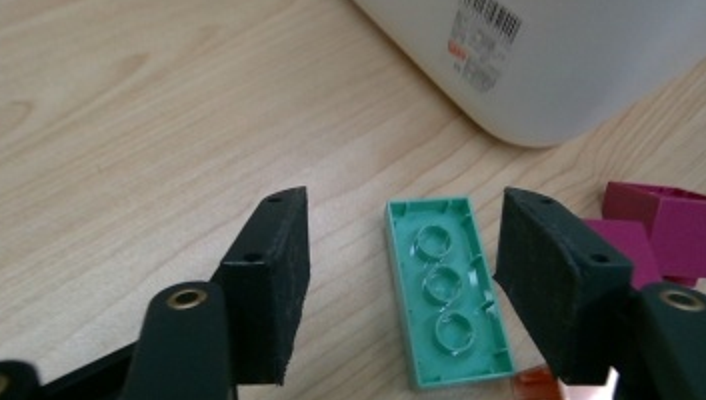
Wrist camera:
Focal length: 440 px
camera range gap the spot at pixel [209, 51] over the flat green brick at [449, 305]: 6.0 cm.
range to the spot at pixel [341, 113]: 19.5 cm.
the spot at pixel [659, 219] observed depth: 15.0 cm.
